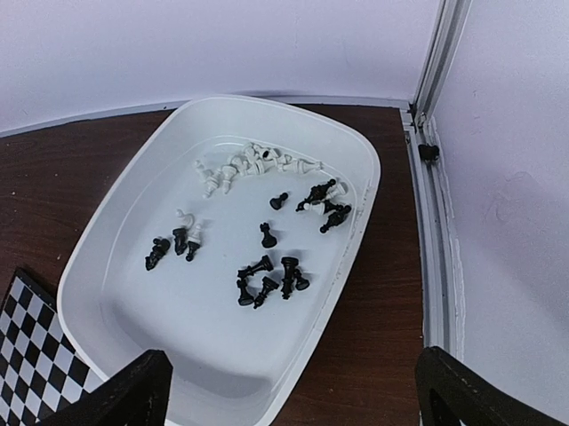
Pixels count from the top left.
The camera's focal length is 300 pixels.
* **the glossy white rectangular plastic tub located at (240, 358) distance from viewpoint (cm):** 29.5
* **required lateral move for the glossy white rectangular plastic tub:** left
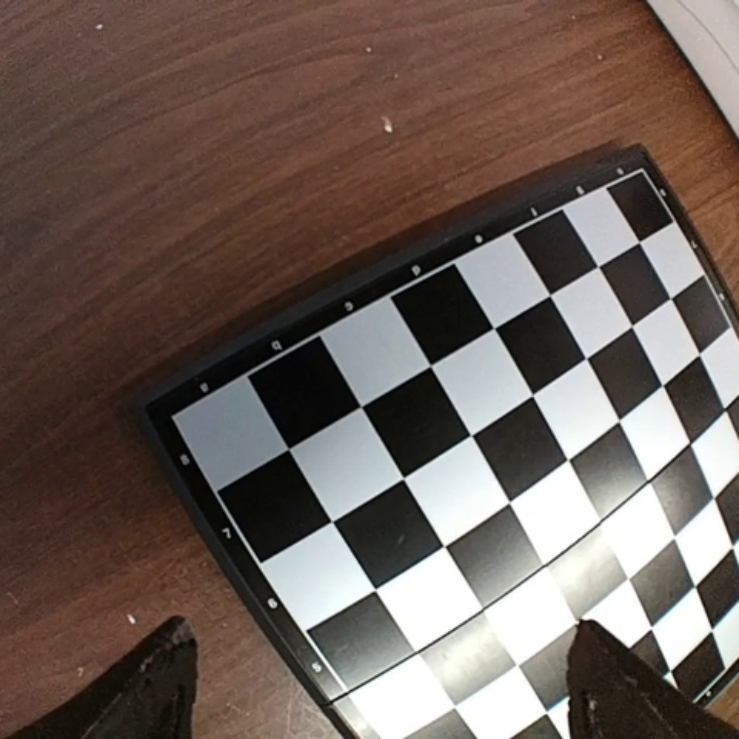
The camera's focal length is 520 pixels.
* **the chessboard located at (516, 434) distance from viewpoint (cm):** 20.3
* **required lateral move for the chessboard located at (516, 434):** right
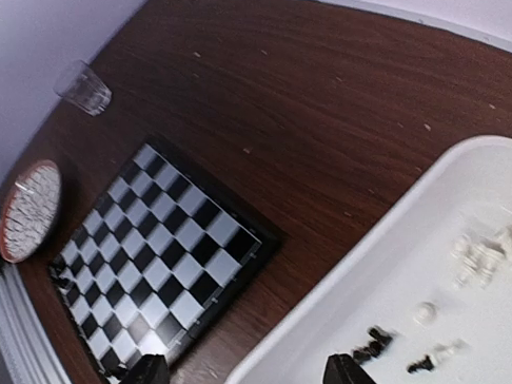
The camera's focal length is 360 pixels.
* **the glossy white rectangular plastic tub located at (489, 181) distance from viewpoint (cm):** 27.5
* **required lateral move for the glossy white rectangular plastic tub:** right
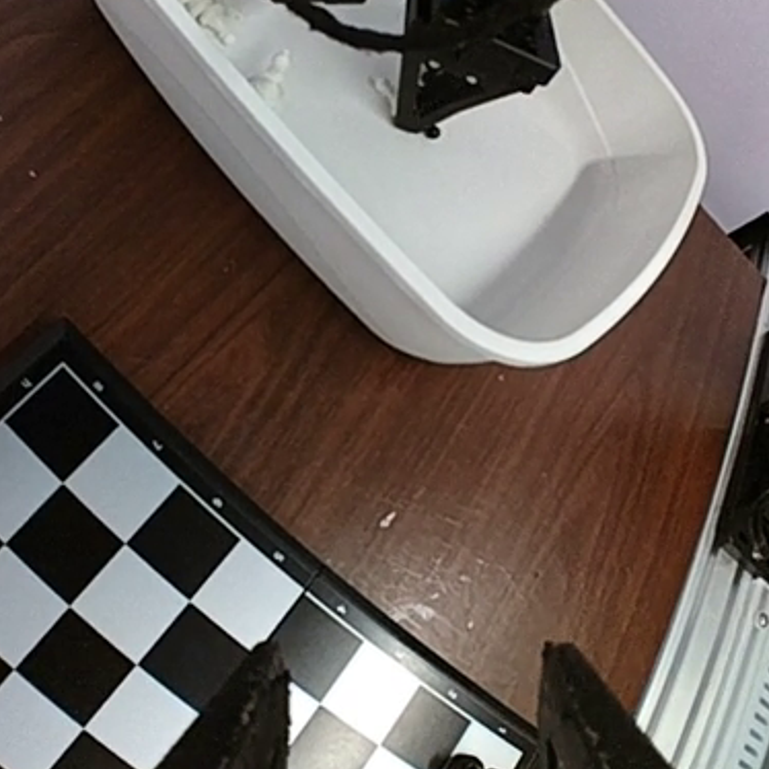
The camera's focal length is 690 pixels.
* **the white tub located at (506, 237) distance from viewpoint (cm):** 39.3
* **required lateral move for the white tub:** right
